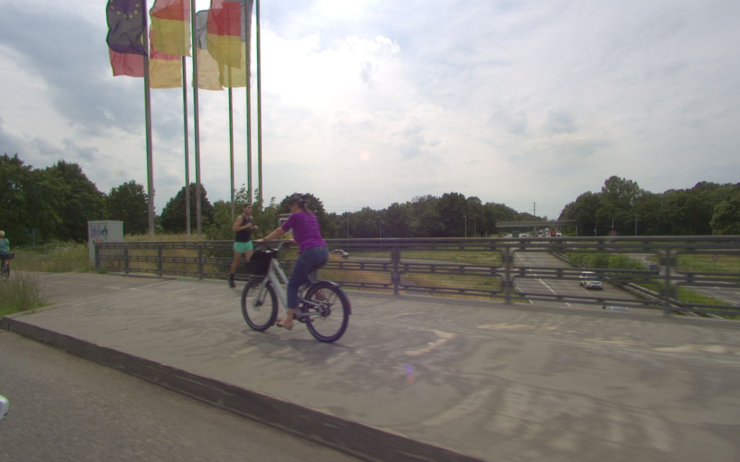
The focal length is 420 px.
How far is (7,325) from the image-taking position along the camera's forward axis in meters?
7.41

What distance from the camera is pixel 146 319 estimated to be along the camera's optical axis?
6842 mm

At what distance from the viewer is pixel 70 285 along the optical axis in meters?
11.9

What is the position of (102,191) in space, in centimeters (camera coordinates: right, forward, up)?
(-4283, 6825, 607)

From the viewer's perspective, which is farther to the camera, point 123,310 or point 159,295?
point 159,295

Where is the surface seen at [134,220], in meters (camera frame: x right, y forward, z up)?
(-42.05, 75.97, 1.75)

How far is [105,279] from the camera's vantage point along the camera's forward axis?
13.0 m

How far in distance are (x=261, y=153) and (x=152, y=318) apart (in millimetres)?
28601

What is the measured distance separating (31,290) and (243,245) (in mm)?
4018

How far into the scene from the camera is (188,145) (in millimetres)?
35132

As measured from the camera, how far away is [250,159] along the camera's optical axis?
30515mm

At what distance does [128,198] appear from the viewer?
72698 mm

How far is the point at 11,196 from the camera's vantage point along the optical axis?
52545 millimetres

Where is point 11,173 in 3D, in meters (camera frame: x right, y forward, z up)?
(-44.44, 53.12, 6.81)

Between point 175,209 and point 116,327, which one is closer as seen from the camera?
point 116,327

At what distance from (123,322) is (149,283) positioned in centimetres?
509

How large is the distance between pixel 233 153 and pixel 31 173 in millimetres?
36960

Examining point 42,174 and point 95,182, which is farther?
point 95,182

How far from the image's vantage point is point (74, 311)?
7843 millimetres

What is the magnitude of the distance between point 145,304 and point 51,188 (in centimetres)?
5985

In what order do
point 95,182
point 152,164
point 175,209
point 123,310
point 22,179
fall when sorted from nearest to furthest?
point 123,310
point 152,164
point 22,179
point 95,182
point 175,209

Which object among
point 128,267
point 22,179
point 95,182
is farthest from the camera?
point 95,182

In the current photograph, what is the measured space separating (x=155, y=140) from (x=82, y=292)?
846 inches
